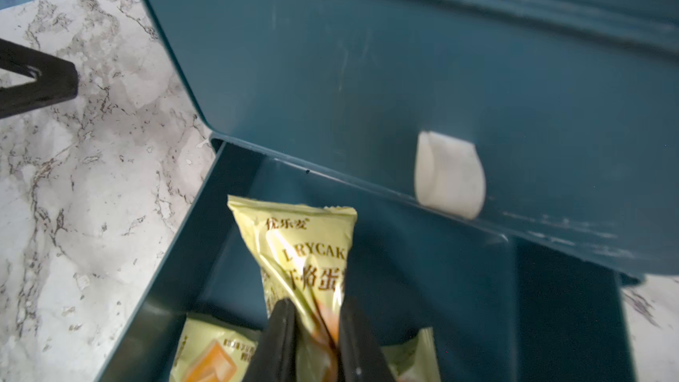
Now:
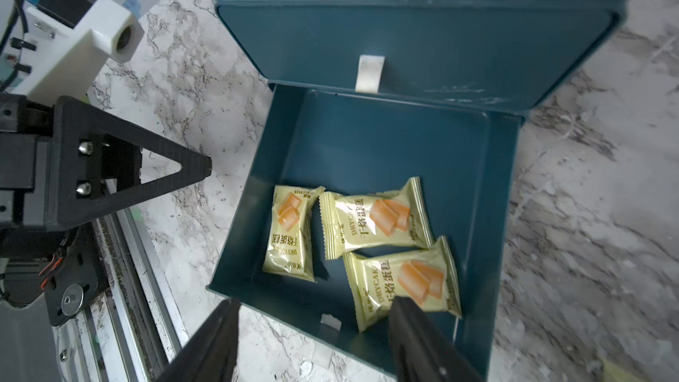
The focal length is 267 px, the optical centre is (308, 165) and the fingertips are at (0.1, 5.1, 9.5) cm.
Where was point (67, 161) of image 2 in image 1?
out of view
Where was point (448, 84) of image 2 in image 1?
[555, 214]
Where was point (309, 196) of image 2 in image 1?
[252, 357]
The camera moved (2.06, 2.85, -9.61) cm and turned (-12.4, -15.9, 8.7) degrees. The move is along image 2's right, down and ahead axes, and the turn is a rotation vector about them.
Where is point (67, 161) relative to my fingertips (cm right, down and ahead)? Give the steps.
Same point in image 1: out of view, so can't triangulate
Depth: about 13.1 cm
Right of the camera = (x - centre x) * depth / focal length = (67 - 308) * 13.1 / 267 = -11.8 cm
Down from the camera = (y - centre y) * depth / focal length = (161 - 165) * 13.1 / 267 = -0.2 cm
Offset = (right, down, depth) - fingertips = (-11.8, -0.2, 13.1) - (0.1, 5.1, 9.5) = (-11.9, -5.3, 3.6) cm
Between the fingers? no
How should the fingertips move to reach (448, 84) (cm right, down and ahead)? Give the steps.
Same point in image 1: (555, 214)
Lens distortion: small
With the camera's turn undone = (555, 214) rotated by (12.4, 15.9, -8.7) degrees = (748, 103)
Disparity in x = 748 - 448 = 300 px
Pixels from centre = 748 - 308 = 440 px
Depth = (focal length * move right - pixels from centre * move ahead) / disparity = (267 * 2.06 - 440 * (-9.61)) / 300 = (550.02 - (-4228.4)) / 300 = 4778.42 / 300 = 15.9 cm
Right of the camera: about 8.3 cm
Down from the camera: about -4.5 cm
Offset = (right, down, depth) - fingertips = (8.3, -4.5, 15.9) - (0.1, 5.1, 9.5) = (8.2, -9.6, 6.4) cm
Between the fingers? no
